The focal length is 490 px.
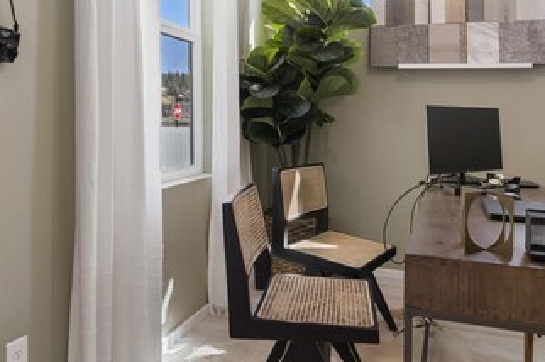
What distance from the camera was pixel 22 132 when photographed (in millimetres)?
1592

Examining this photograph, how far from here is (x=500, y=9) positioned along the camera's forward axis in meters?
3.06

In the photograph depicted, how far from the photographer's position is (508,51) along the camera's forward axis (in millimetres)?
3070

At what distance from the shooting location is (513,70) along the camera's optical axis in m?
3.14

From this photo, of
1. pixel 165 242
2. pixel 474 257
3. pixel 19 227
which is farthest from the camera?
pixel 165 242

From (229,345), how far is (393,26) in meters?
2.32

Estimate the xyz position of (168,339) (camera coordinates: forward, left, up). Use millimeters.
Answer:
(2579, 519, -790)

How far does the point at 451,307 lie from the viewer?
4.19ft

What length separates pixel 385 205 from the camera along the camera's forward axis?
11.5 feet

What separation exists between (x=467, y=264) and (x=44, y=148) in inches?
54.3

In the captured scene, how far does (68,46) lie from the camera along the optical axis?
5.69 ft

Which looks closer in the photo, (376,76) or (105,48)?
(105,48)

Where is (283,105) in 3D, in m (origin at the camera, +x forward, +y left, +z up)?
(3.03, -0.08, 0.48)

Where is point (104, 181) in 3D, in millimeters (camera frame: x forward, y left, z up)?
(1836, 615, 5)

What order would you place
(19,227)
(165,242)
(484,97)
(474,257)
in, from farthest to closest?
(484,97)
(165,242)
(19,227)
(474,257)

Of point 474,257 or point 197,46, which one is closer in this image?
point 474,257

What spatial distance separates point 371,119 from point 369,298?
1.87 meters

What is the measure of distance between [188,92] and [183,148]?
0.35 meters

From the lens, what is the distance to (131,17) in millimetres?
1875

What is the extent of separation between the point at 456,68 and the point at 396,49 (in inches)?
16.7

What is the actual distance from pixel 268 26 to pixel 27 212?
219cm

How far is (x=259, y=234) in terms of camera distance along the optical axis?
2.03 metres

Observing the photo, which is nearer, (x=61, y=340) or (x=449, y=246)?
(x=449, y=246)
